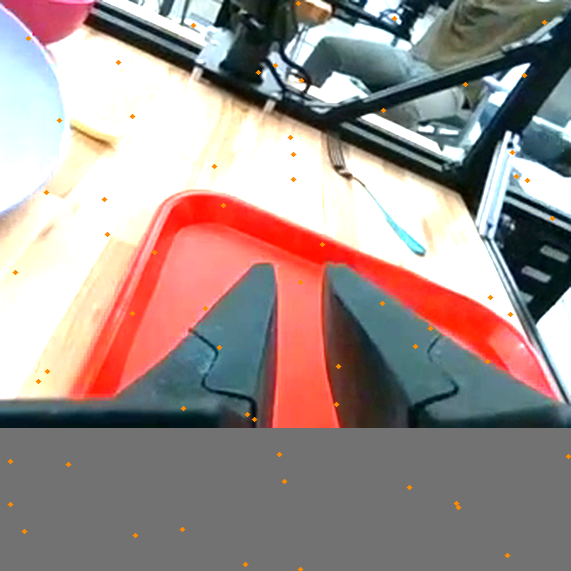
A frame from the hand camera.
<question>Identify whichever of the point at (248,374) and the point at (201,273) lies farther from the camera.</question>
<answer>The point at (201,273).</answer>
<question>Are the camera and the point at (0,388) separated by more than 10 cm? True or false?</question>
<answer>True.</answer>
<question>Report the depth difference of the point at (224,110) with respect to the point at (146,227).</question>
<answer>25.9 cm.</answer>
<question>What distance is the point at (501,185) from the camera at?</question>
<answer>76.1 cm.</answer>
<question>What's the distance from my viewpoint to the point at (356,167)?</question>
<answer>72.8 cm.</answer>
